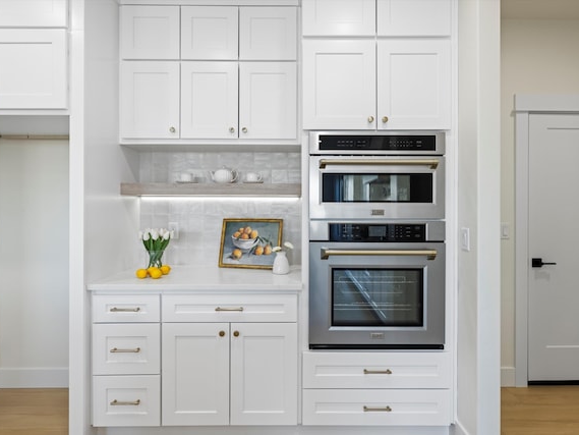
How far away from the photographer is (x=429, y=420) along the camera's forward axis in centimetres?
225

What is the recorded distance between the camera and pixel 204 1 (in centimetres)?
255

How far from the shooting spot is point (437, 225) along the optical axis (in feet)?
7.40

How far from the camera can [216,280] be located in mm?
2353

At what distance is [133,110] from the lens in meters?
2.56

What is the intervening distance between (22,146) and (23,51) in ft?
3.07

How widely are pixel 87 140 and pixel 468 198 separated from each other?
2.05 metres

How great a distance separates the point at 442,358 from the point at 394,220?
0.81m

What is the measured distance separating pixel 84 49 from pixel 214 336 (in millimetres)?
1677

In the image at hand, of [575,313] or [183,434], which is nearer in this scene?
[183,434]

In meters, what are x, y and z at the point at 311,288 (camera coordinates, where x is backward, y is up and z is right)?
(-2.27, -0.40, 0.13)

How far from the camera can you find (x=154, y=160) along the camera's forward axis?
2.93 meters

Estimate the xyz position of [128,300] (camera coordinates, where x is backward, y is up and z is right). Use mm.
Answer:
(-2249, -452, -882)

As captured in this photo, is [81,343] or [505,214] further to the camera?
[505,214]

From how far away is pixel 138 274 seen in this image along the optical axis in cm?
237

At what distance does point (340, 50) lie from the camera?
2.27 m

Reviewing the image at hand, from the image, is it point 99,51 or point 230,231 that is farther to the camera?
point 230,231

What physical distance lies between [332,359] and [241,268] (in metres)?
0.89

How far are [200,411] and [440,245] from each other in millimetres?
1609

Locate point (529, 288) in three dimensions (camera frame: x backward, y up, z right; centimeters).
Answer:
(-295, -52, 176)

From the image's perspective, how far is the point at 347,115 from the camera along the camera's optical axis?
2.28 meters
